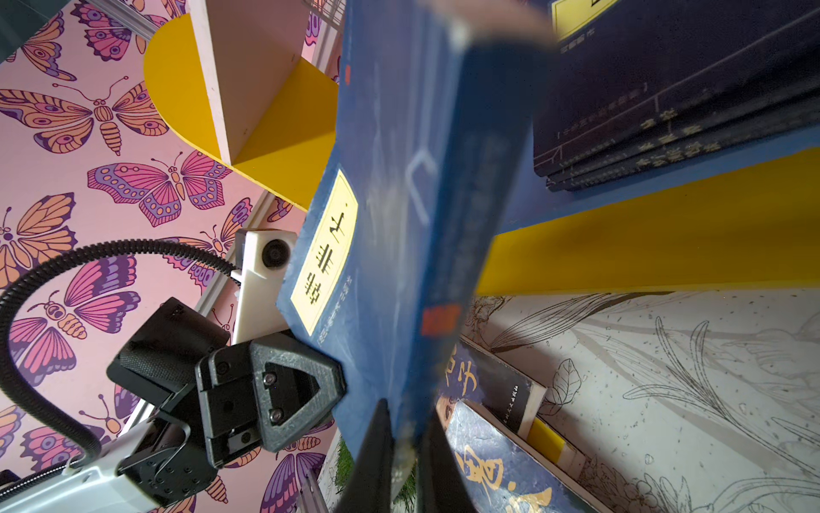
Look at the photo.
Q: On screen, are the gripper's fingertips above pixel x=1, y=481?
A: Yes.
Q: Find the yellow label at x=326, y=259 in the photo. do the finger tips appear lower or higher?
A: In the photo, the finger tips appear lower than the yellow label at x=326, y=259.
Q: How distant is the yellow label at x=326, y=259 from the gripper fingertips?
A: The yellow label at x=326, y=259 is 7.7 cm away.
